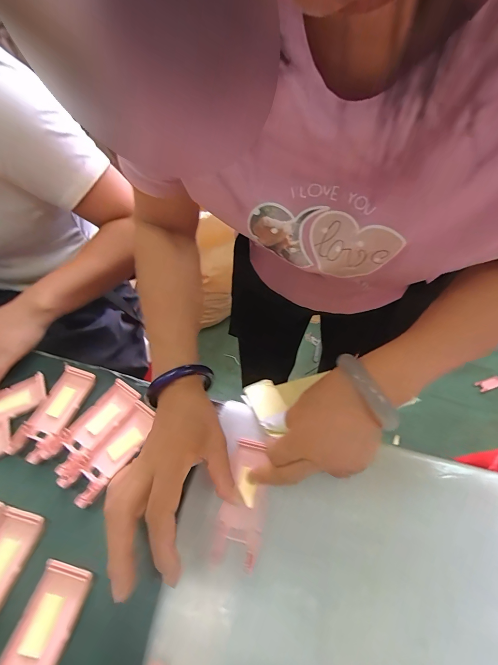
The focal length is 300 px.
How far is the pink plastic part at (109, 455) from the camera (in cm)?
31.2
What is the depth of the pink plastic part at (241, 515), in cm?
27.9
